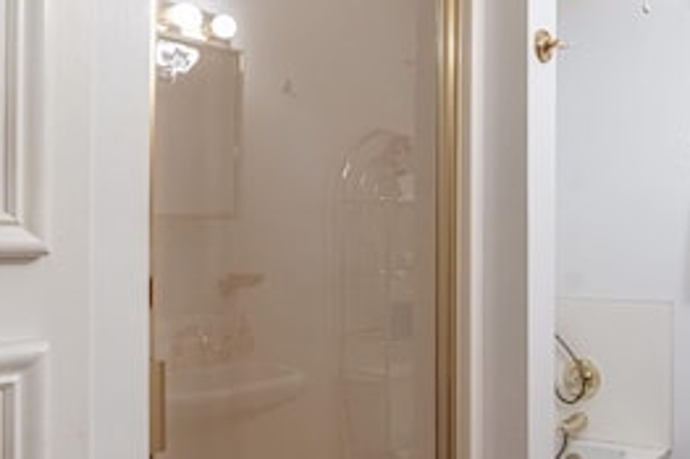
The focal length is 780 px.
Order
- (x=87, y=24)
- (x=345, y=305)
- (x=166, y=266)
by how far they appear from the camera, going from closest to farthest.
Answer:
(x=87, y=24) < (x=166, y=266) < (x=345, y=305)

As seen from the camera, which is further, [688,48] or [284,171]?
[688,48]

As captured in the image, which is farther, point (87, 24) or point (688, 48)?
point (688, 48)

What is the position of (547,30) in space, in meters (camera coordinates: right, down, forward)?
(0.47, -0.46, 1.76)

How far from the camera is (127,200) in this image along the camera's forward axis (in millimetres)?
1058

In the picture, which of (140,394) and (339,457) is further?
(339,457)

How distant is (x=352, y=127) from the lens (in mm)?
1673

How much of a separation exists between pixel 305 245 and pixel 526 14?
70 cm

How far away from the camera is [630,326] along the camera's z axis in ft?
10.2

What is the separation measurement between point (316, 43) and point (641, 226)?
78.2 inches

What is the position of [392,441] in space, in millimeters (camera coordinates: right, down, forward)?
(111, 464, 1724)

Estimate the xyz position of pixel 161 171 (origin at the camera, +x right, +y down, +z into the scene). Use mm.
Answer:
(-277, -91, 1356)

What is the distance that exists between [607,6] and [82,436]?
2.90 meters

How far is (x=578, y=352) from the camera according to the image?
327 cm

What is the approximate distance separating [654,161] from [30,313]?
2676mm

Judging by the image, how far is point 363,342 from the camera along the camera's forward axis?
1.70m

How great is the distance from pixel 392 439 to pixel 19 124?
1.07m

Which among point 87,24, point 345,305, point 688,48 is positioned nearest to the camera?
point 87,24

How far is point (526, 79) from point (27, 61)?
1.07 metres

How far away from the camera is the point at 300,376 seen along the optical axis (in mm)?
1604

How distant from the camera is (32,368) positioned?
0.94m

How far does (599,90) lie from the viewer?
3.24m

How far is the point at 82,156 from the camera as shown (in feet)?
3.23
